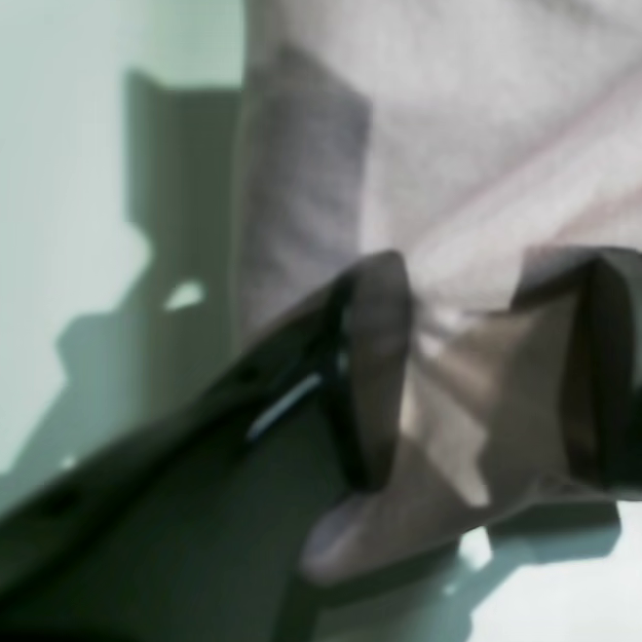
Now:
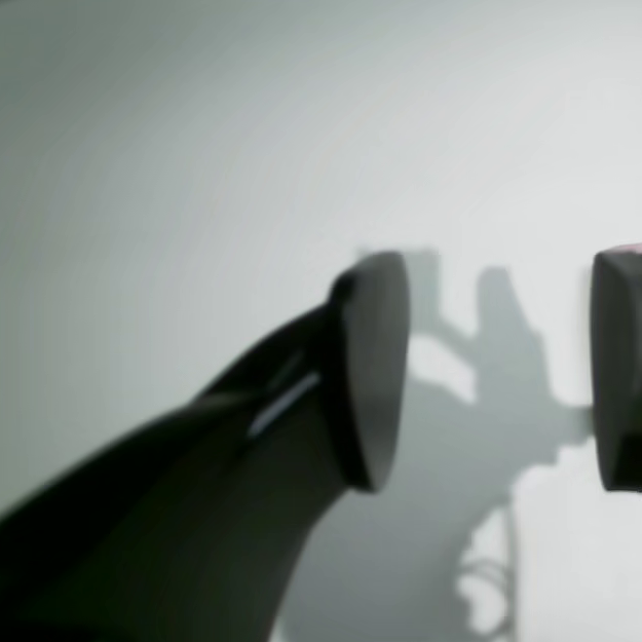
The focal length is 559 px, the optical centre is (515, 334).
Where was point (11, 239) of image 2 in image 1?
out of view
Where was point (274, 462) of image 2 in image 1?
on the gripper
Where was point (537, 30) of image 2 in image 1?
out of view
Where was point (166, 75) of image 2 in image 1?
out of view
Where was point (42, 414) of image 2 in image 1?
out of view
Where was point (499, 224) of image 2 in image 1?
out of view
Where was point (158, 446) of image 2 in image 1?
on the gripper
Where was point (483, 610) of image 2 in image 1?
hidden
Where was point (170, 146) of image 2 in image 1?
out of view
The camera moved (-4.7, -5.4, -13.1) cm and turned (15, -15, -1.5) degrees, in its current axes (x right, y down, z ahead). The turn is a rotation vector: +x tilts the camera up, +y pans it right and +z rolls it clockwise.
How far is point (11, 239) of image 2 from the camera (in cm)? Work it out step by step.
In image 1: out of view, so can't triangulate
Estimated depth ≈ 32.4 cm
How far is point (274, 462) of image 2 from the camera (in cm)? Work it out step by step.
In image 1: it moves with the camera, so can't triangulate
Estimated depth ≈ 7.5 cm
